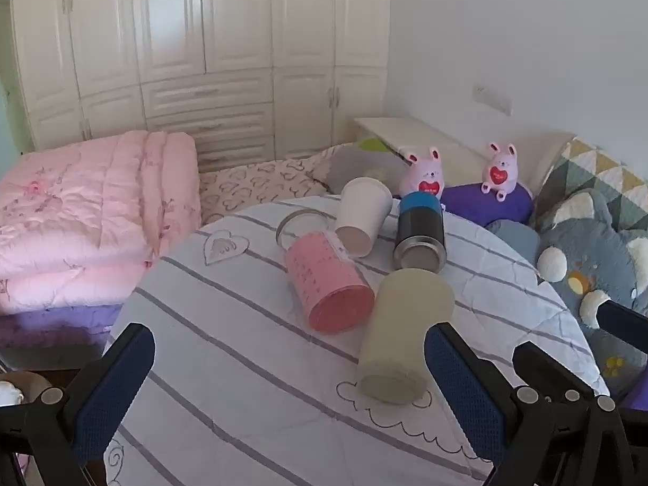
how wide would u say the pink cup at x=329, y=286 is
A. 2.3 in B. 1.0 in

A. 2.3 in

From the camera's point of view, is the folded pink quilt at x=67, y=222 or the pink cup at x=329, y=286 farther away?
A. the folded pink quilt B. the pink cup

A. the folded pink quilt

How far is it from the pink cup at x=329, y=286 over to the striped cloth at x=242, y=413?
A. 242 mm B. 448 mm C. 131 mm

C. 131 mm

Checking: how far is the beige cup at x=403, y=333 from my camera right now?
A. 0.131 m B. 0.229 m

B. 0.229 m

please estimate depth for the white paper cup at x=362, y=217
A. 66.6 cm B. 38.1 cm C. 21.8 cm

B. 38.1 cm

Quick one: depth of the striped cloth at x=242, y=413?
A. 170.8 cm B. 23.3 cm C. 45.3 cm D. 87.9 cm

B. 23.3 cm

